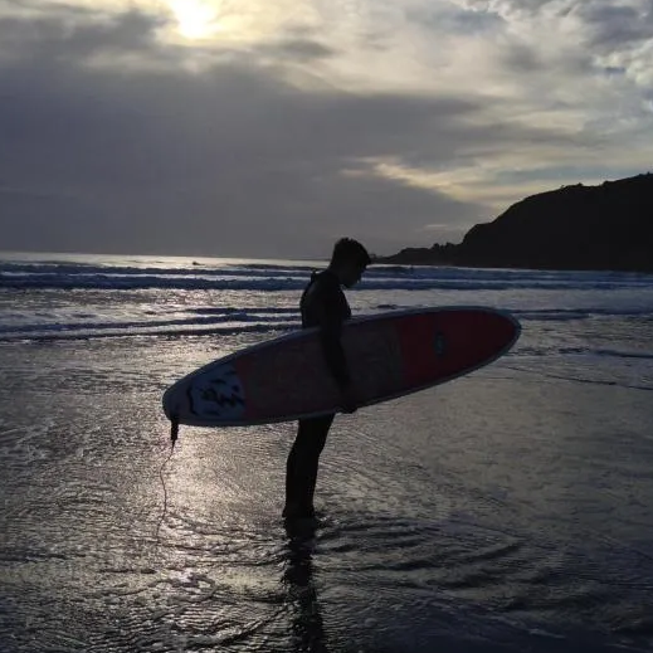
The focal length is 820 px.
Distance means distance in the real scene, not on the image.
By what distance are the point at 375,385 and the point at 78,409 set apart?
370 centimetres

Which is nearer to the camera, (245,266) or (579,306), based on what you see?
(579,306)

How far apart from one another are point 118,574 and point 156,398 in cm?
502

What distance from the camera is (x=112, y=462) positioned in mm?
6190

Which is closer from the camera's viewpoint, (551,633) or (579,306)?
(551,633)

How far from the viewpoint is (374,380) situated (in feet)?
18.9

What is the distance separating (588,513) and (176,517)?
8.31ft

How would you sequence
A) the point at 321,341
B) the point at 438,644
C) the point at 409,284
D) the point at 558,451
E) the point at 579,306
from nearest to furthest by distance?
the point at 438,644, the point at 321,341, the point at 558,451, the point at 579,306, the point at 409,284

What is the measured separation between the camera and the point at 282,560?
418 centimetres

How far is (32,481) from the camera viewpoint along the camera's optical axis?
18.3ft

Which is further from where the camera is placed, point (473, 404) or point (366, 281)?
point (366, 281)

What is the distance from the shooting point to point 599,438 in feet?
24.0

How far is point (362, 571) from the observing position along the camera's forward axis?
160 inches

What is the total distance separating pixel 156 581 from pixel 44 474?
7.40 feet

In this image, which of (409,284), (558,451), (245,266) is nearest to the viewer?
(558,451)

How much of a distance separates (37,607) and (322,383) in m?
2.24

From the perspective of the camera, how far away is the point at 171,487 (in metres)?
5.51

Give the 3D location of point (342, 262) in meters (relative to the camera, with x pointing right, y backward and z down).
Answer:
(0.10, -4.79, -0.38)

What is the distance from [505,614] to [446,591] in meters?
0.33

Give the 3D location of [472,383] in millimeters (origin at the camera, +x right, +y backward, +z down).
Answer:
(1881, -10496, 730)

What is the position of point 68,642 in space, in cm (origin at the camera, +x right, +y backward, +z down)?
(-102, -326, 125)

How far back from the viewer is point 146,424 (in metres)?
7.51

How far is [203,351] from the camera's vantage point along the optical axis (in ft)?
43.0
